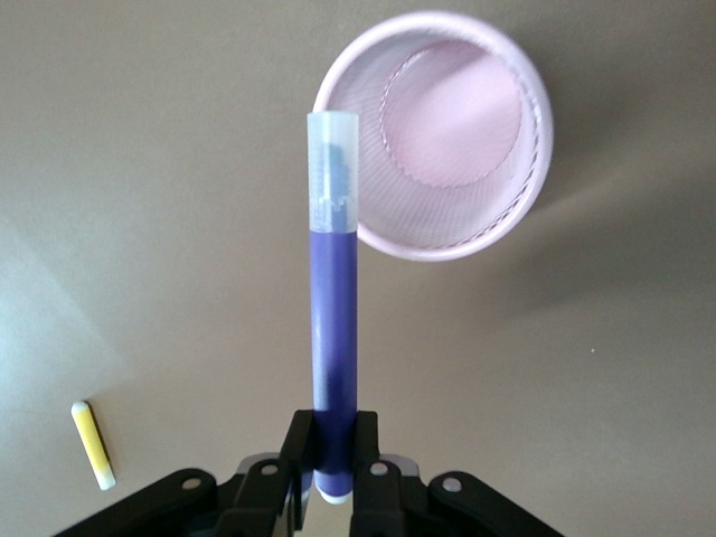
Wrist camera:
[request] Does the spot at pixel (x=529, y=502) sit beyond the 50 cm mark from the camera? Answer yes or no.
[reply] No
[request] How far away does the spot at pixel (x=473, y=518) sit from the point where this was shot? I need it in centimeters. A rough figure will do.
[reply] ~10 cm
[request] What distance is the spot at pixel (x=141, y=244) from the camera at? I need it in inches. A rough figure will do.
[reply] ~14 in
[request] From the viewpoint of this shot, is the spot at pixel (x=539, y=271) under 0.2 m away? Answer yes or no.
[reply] No
